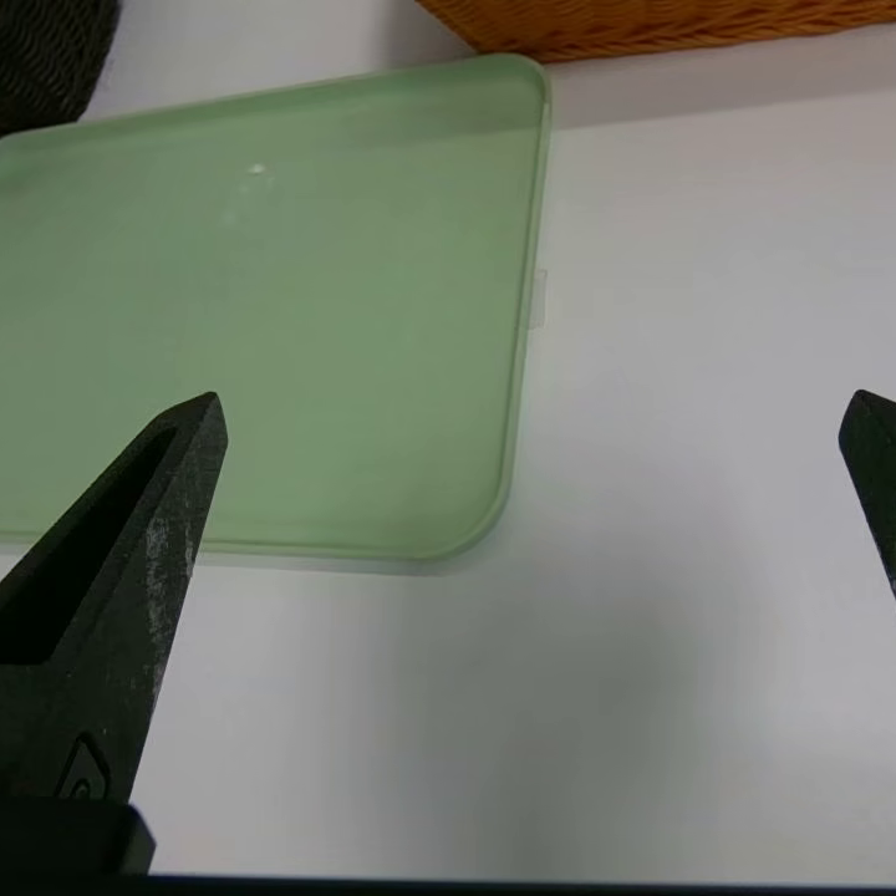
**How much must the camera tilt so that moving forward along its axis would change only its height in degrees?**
about 30°

